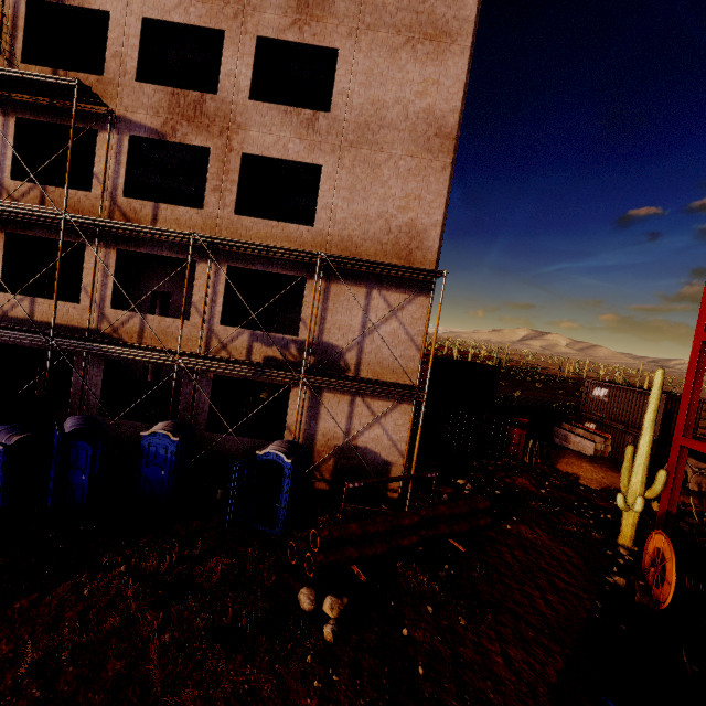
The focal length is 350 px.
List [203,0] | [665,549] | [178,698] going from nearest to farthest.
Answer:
[178,698]
[665,549]
[203,0]

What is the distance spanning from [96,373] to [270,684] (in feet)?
38.5

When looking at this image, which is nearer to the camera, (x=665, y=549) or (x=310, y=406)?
(x=665, y=549)

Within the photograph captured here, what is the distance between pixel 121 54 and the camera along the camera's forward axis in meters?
12.3

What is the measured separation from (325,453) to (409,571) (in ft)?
17.0

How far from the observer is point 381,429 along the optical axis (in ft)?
43.2

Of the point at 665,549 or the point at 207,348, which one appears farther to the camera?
the point at 207,348

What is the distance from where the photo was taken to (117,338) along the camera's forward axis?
12906 millimetres

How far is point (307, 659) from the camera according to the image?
6398mm

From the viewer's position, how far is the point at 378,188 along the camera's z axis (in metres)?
12.6

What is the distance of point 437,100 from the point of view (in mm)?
12484

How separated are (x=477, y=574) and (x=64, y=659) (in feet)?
29.6

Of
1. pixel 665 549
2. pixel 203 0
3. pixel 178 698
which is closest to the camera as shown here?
pixel 178 698

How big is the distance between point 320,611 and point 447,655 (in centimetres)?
267

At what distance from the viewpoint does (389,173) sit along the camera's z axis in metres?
12.6

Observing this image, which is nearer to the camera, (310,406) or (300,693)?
(300,693)

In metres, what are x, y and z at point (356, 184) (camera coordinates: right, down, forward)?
(0.14, -6.02, 12.64)

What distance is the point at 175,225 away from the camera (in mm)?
12680

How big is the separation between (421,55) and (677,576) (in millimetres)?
16991

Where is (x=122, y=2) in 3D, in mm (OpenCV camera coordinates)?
(-7966, -12131, 12227)

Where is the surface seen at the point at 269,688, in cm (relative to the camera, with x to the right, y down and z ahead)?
(-137, 554, 582)

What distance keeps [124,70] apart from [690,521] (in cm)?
2840

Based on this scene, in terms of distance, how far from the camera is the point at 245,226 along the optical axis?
12.7 meters
